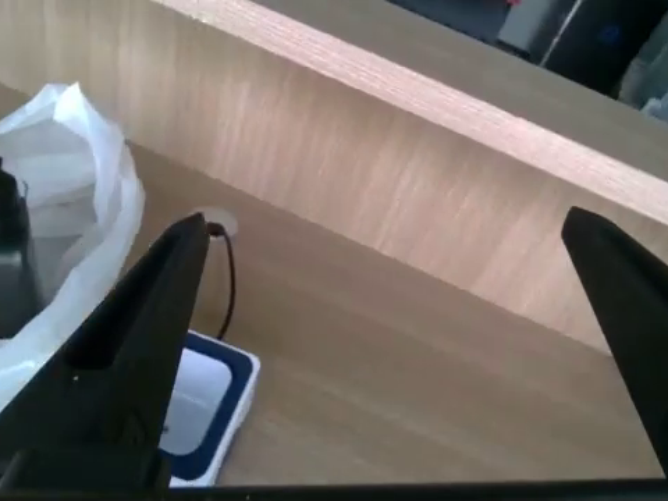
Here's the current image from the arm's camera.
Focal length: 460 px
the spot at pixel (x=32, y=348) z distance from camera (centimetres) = 25
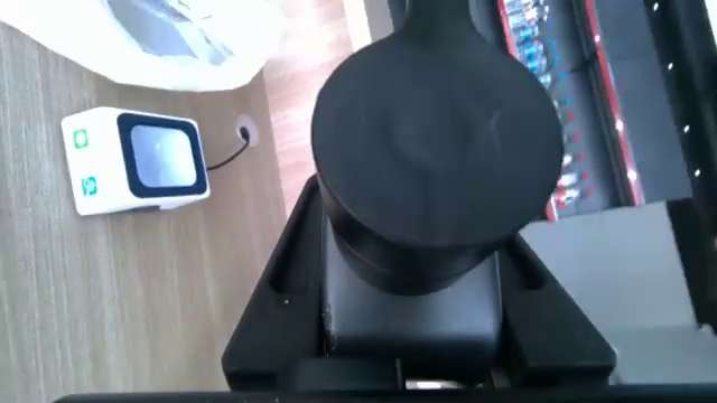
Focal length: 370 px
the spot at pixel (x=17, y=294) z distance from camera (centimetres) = 27
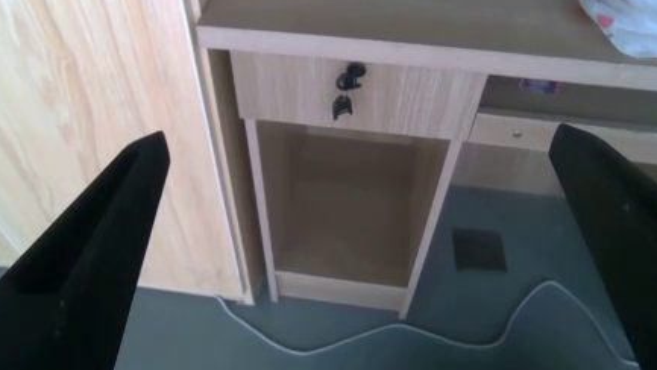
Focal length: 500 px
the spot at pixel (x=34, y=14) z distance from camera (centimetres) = 53
